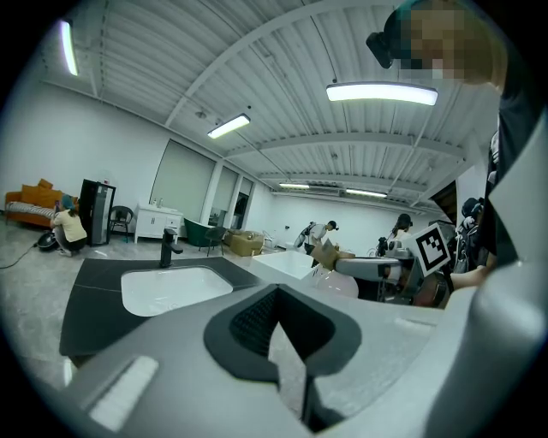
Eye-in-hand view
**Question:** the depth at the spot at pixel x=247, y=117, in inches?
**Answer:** 63.7 inches.

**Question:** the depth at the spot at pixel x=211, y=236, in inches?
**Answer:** 108.7 inches.

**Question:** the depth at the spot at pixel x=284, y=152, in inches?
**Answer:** 116.5 inches.

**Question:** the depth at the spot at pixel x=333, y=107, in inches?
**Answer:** 53.6 inches.

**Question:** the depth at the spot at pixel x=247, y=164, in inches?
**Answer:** 161.9 inches.

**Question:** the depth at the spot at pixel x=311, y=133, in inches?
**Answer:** 81.4 inches.

